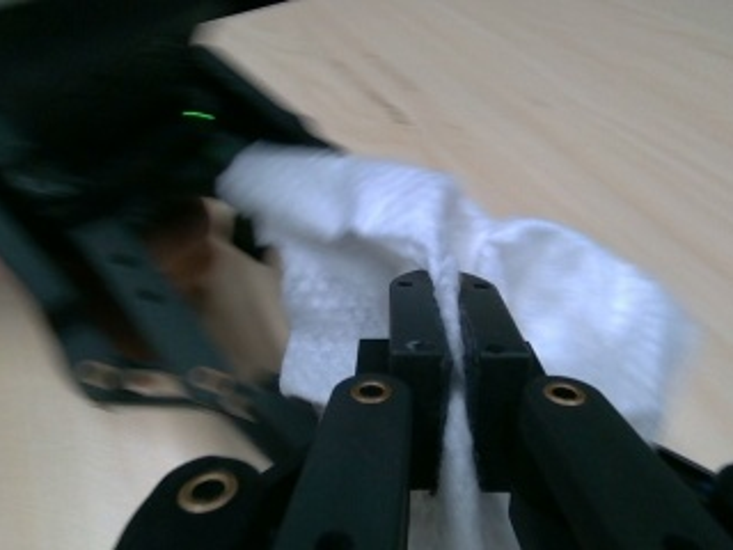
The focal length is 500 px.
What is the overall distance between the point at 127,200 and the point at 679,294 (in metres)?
0.21

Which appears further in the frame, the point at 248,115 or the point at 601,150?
the point at 601,150

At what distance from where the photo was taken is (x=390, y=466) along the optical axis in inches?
2.19

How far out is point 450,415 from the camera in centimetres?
8.0

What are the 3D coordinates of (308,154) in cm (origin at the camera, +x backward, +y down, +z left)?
(-13.3, -3.2, 1.5)

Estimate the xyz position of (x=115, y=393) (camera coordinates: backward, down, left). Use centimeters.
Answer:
(-10.5, 2.5, 5.2)

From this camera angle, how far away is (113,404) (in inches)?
4.19

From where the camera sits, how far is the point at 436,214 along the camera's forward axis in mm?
104

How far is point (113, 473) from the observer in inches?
6.61

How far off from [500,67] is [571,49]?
0.06m

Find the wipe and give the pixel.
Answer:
(544,285)

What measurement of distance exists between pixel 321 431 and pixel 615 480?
0.03 meters

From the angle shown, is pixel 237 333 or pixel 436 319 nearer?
pixel 436 319

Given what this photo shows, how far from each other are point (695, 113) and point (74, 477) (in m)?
0.35

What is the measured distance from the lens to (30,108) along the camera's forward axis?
3.95 inches

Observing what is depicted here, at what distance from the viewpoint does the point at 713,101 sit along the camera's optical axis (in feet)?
0.95

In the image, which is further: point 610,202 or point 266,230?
point 610,202

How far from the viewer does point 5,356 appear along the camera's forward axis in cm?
20.1
